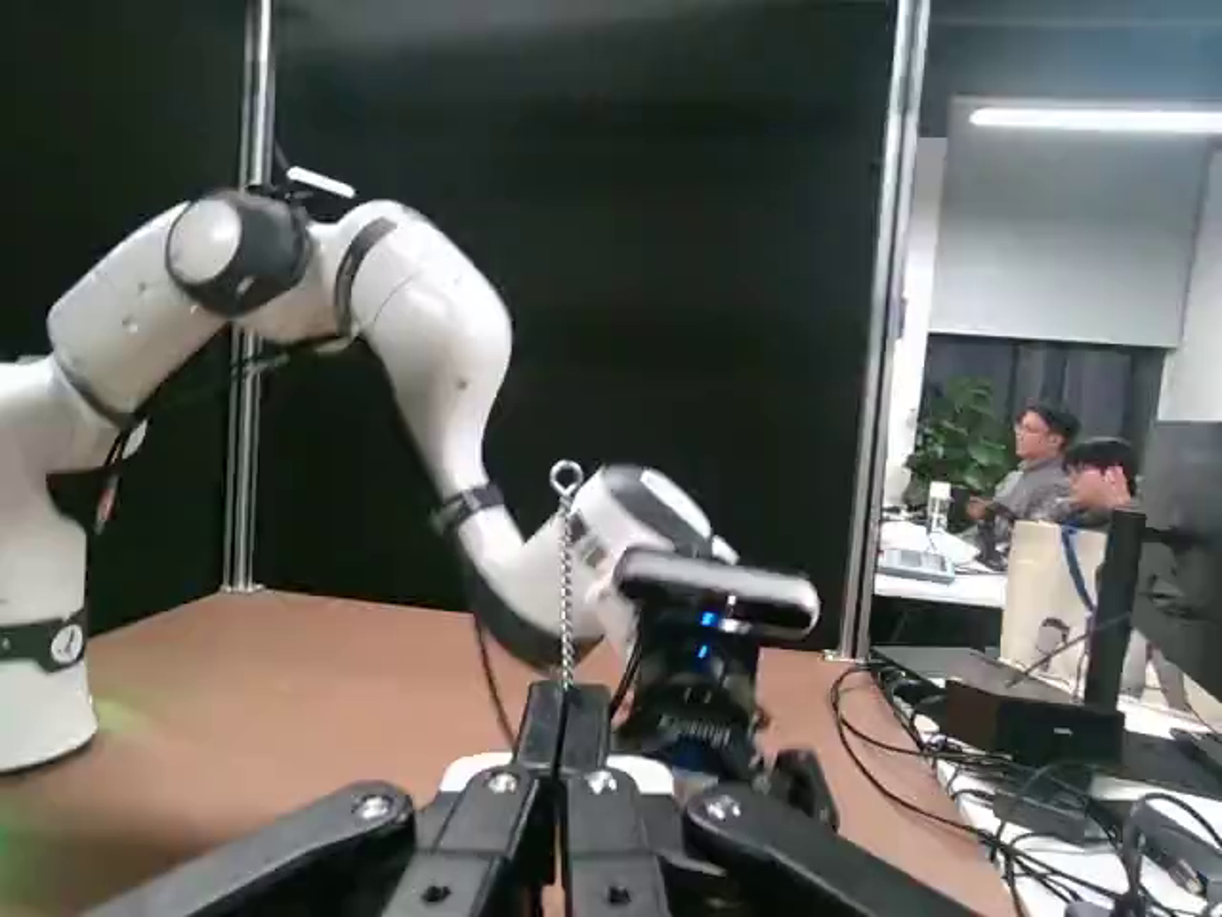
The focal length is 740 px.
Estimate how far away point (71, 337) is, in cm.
64.8
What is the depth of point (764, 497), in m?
1.303
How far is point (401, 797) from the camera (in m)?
0.106
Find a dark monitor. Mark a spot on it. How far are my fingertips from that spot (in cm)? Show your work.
Where the fingertips would meet: at (573, 721), depth ≈ 15.6 cm
Dark monitor: at (1177, 602), depth ≈ 94.8 cm
Ahead = object depth − fingertip depth = 94.8 − 15.6 = 79.2 cm
Right of the fingertips ≈ 73.7 cm
Down from the fingertips ≈ 12.8 cm
Distance = √(ahead² + right² + down²) = √(79.2² + 73.7² + 12.8²) = 108.9 cm
